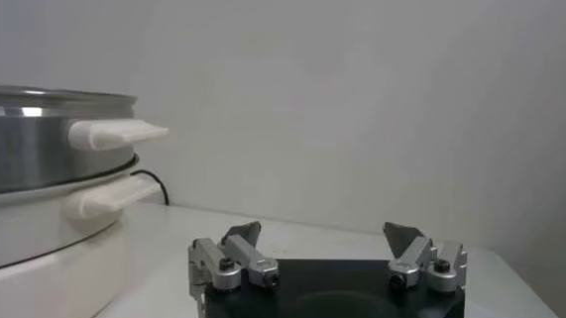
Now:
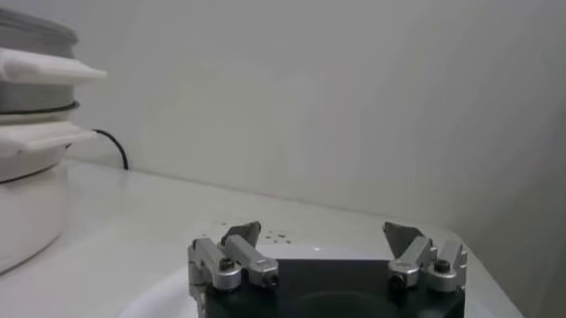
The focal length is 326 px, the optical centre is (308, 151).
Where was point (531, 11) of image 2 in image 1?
[557, 32]
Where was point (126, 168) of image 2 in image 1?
[167, 204]
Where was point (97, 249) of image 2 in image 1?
[161, 292]
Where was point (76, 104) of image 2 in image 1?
[136, 157]
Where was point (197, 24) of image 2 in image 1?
[230, 64]
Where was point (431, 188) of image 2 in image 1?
[468, 210]
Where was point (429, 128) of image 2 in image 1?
[462, 151]
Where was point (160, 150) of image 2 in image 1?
[198, 185]
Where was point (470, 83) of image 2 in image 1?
[500, 105]
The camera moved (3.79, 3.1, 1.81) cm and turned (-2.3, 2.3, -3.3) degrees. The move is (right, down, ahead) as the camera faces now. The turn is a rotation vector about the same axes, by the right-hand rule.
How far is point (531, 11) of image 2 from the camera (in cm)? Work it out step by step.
In image 1: (557, 32)
Lens distortion: small
Corrected for the turn = (557, 32) rotated by (2.3, -2.3, 3.3) degrees = (547, 35)
Disparity in y = 35 − 11 = 24 px
Pixels from centre = 35 − 151 = -116 px
Depth = (focal length × move down − pixels from centre × move ahead) ÷ disparity = (326 × 3.1 − (-116) × 1.81) ÷ 24 = (1010.6 − (-209.96)) ÷ 24 = 1220.56 ÷ 24 = 50.9 cm
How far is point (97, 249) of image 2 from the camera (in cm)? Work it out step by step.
In image 1: (161, 292)
Lens distortion: small
Corrected for the turn = (161, 292) rotated by (2.3, -2.3, 3.3) degrees = (140, 270)
Disparity in x = 140 − 97 = 43 px
Pixels from centre = 140 − 308 = -168 px
Depth = (focal length × move right − pixels from centre × move ahead) ÷ disparity = (326 × 3.79 − (-168) × 1.81) ÷ 43 = (1235.54 − (-304.08)) ÷ 43 = 1539.62 ÷ 43 = 35.8 cm
